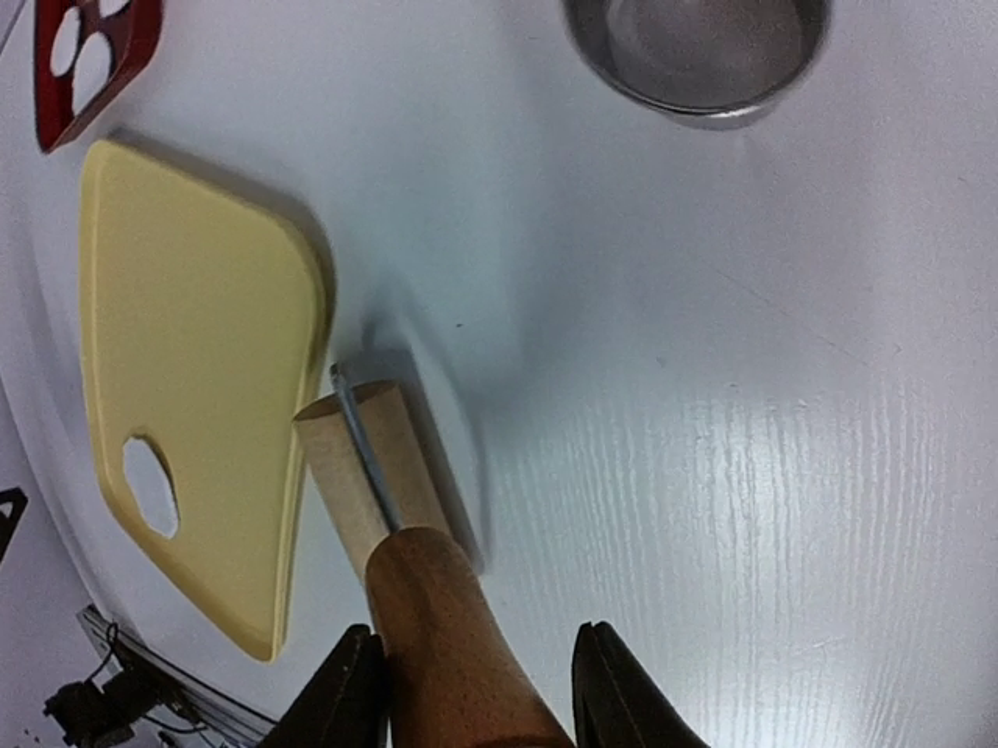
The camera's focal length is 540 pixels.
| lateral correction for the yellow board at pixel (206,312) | Left |
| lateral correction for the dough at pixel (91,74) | Left |
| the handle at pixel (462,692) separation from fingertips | 2.5 centimetres |
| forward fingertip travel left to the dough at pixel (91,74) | 23.0 centimetres |
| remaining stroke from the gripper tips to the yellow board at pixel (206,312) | 16.6 centimetres |
